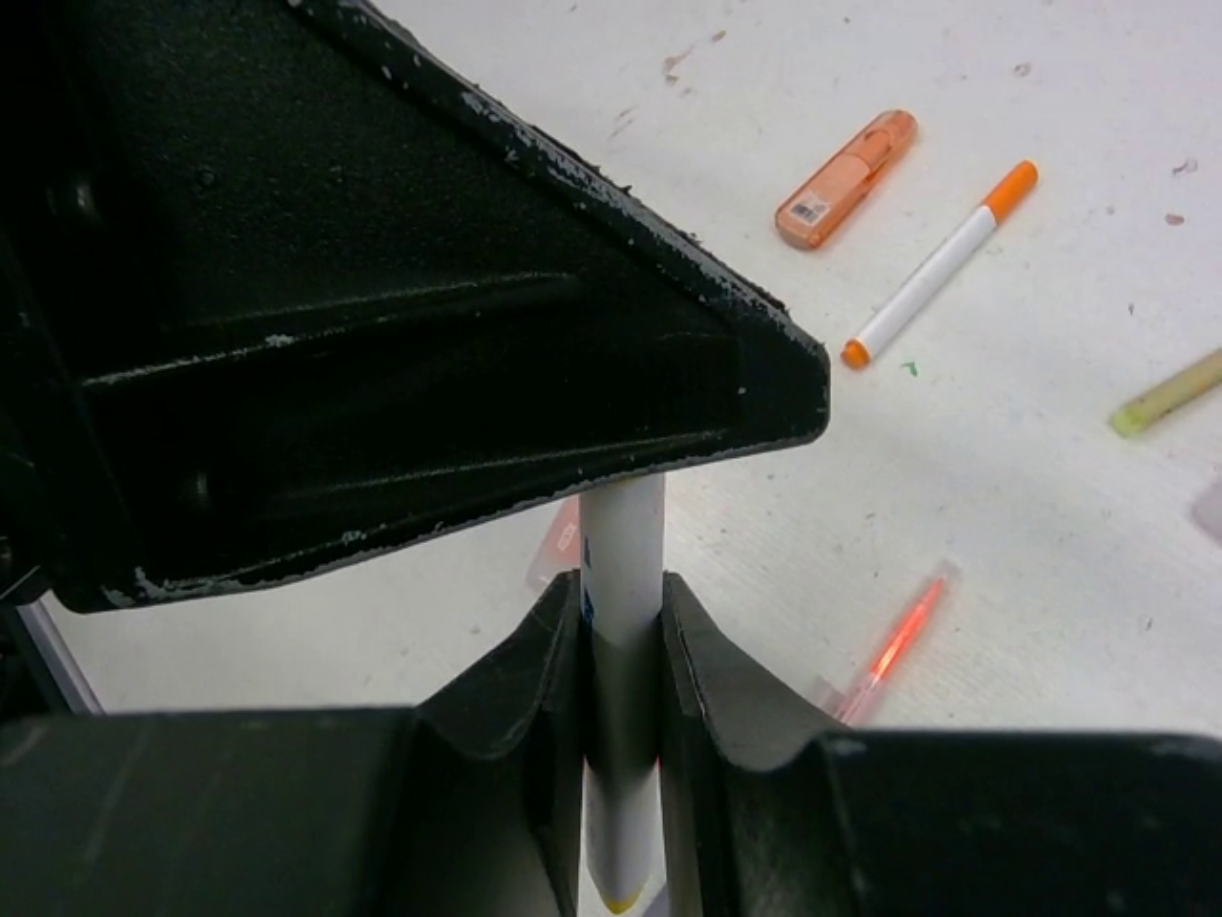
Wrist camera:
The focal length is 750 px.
Please estimate the real-world length of the orange highlighter at column 848, row 178, taking its longest visible dimension. In cm, please. 8.7
Wider than 1 centimeter? I mean the orange highlighter at column 848, row 178. yes
Estimate, in the real 3D scene, the distance from the orange highlighter at column 848, row 178 to the orange-tipped white marker at column 942, row 264. In cm, please. 6.3
